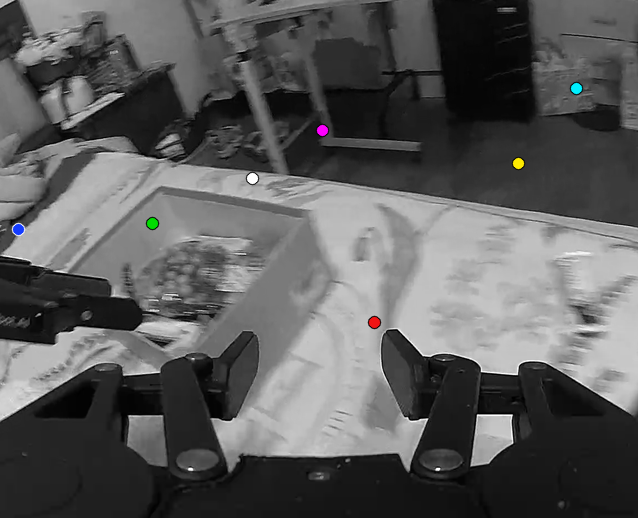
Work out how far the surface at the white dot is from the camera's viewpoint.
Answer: 731 millimeters
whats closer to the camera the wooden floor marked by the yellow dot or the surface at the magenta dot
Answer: The wooden floor marked by the yellow dot
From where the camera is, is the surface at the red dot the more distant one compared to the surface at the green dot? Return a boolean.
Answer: False
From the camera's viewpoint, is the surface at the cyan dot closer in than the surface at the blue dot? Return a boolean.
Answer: False
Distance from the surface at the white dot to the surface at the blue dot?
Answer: 702 millimeters
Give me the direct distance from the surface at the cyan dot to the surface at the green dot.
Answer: 1595 millimeters
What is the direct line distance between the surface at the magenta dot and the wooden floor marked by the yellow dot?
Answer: 752 millimeters
